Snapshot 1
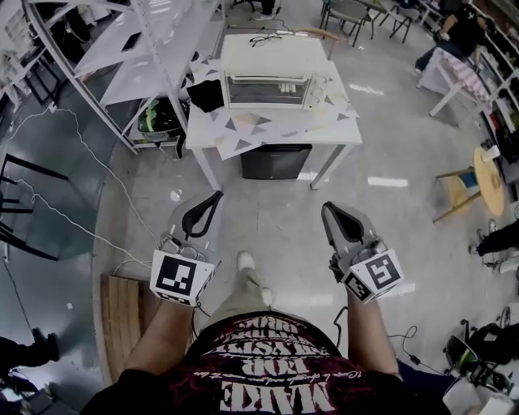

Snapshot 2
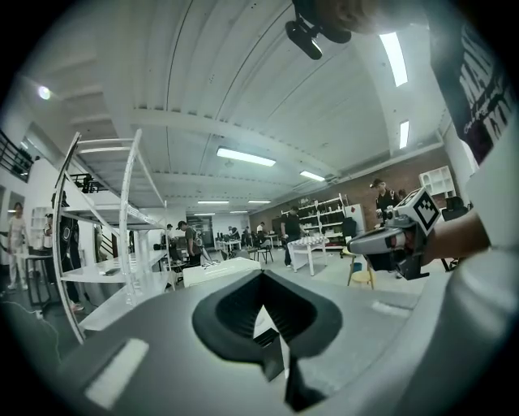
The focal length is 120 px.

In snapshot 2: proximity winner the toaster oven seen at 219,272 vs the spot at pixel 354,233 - the toaster oven seen at 219,272
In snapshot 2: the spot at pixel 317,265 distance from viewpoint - 9.8 feet
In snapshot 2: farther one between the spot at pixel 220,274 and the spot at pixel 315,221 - the spot at pixel 315,221
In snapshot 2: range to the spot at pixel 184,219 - 17.2 feet
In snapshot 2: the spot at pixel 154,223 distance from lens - 3.9 feet
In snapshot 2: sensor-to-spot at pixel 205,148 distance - 7.2 feet
